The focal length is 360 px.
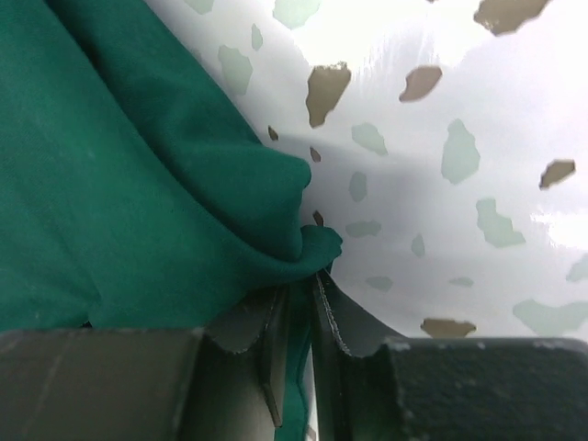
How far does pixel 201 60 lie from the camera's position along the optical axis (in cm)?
14.5

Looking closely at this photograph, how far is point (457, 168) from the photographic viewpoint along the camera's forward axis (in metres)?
0.116

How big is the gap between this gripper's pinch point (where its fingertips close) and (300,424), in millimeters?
88

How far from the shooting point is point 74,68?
0.408 ft

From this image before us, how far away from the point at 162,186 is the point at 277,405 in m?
0.076

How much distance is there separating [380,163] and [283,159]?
0.036 m

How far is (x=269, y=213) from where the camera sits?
126mm

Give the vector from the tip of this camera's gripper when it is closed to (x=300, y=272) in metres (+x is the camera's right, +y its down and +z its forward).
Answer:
(0.001, -0.002, -0.022)

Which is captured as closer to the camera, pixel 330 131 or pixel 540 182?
pixel 540 182

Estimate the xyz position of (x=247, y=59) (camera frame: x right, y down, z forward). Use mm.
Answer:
(-20, -63, 136)

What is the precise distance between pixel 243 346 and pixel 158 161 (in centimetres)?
7.9

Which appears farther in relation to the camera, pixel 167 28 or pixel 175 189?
pixel 167 28

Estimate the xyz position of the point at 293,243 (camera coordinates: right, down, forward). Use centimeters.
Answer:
(-0.3, 0.6, 13.2)

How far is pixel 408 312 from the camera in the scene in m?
0.143

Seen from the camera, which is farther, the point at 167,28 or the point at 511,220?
the point at 167,28

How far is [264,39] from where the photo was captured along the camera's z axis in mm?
130

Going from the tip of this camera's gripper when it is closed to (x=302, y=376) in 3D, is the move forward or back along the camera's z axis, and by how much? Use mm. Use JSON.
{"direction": "forward", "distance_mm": 27}

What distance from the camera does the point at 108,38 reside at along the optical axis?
130mm

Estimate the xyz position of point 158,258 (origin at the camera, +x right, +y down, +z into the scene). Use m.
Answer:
(-0.048, 0.011, 0.121)

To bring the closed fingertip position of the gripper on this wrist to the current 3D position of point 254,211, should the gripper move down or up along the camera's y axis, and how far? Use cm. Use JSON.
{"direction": "up", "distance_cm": 2.3}

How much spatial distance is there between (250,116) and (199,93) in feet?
0.068

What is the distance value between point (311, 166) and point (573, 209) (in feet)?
0.282

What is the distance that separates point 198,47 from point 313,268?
0.099 meters

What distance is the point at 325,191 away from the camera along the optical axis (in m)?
0.141

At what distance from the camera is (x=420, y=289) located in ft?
0.451
